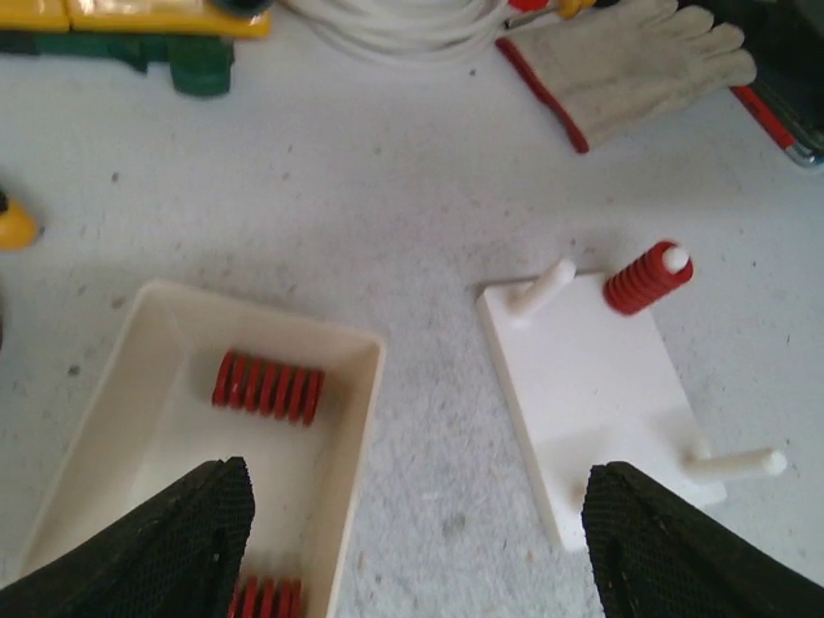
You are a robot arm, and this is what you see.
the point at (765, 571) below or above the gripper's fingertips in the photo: below
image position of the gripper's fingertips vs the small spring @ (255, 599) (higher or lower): higher
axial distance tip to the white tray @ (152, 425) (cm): 13
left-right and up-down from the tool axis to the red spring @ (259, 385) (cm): left 8, down 7
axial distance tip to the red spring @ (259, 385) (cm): 14
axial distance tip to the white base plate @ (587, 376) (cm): 20
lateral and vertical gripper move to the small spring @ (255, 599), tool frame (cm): left 7, down 13
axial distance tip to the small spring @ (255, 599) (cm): 7
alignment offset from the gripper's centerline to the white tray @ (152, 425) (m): left 0.14, down 0.09
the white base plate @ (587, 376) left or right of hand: right
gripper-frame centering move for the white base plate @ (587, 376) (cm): right 10, down 10
